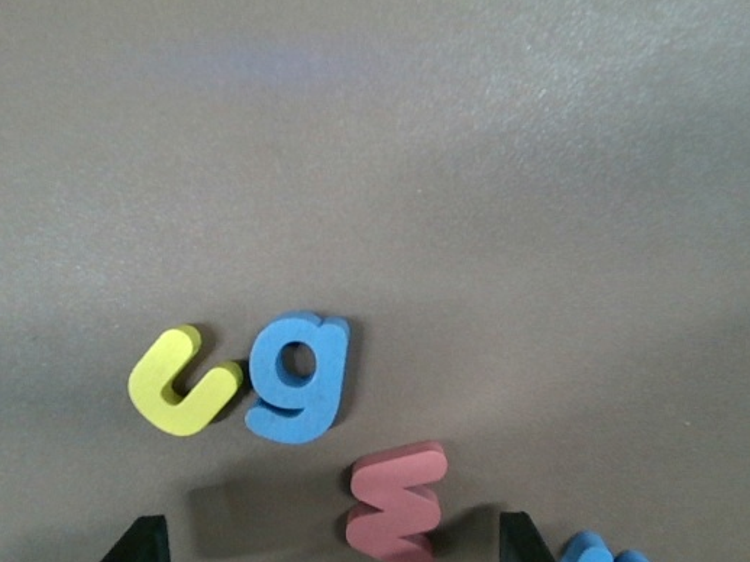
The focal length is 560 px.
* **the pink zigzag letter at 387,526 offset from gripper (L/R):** Right: 1.5 cm.
